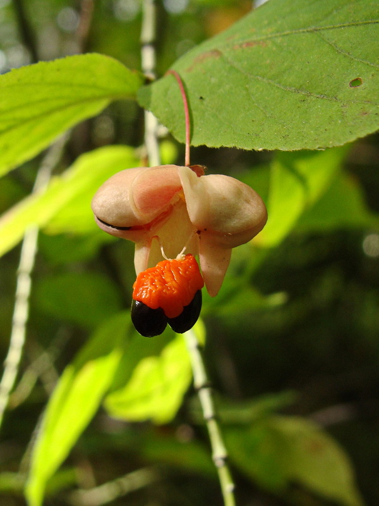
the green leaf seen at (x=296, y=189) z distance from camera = 71 millimeters
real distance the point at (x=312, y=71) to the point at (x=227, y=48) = 9 millimeters
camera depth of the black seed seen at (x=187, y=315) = 45 millimeters
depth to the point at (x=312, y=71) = 48 millimeters
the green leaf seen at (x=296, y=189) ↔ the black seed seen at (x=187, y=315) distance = 31 millimeters
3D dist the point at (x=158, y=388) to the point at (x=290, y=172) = 28 millimeters
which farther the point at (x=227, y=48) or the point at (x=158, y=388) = The point at (x=158, y=388)
